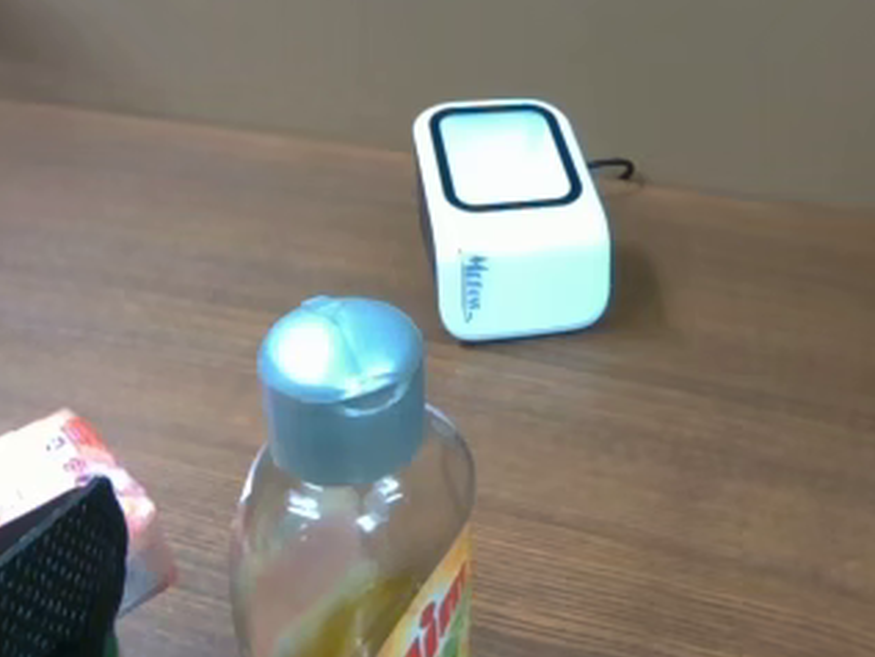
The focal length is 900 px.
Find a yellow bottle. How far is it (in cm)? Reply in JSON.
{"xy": [349, 564], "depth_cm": 17.4}
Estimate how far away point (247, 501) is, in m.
0.18
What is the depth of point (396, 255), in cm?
53.8
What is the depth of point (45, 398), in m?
0.40
